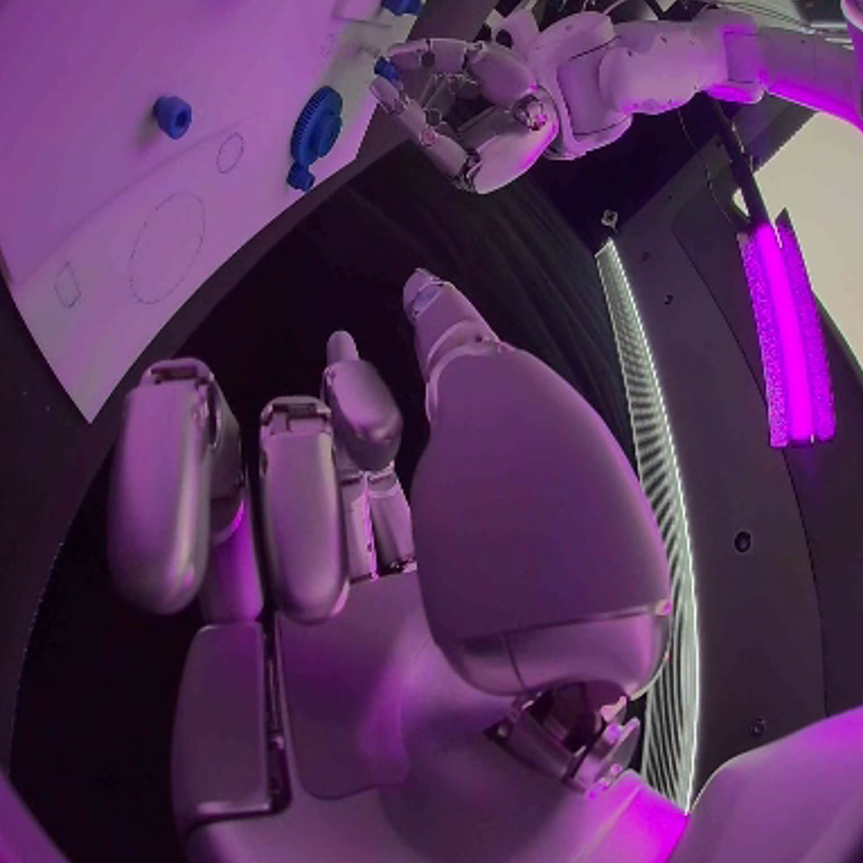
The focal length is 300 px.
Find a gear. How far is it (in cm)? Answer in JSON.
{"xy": [316, 125], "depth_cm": 20.7}
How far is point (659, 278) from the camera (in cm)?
202.9
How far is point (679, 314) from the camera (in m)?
1.78
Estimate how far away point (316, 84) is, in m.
0.18
